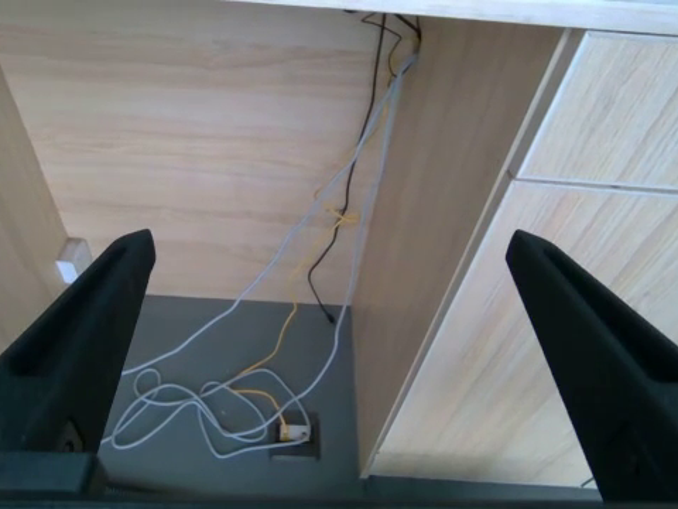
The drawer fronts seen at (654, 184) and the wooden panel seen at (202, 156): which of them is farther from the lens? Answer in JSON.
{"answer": "wooden panel"}
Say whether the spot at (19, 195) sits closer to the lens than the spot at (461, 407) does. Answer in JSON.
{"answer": false}
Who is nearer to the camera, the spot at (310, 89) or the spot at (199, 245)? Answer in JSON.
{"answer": "spot at (310, 89)"}
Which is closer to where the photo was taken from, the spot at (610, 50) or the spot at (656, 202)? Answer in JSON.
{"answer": "spot at (610, 50)"}
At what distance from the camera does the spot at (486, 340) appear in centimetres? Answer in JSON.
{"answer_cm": 57.7}
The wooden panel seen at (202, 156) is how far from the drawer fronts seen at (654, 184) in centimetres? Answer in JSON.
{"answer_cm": 78.2}
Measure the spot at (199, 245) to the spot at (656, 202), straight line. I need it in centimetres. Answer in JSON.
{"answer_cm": 93.4}
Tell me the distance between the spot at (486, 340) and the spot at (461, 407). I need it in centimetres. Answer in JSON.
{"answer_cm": 18.8}
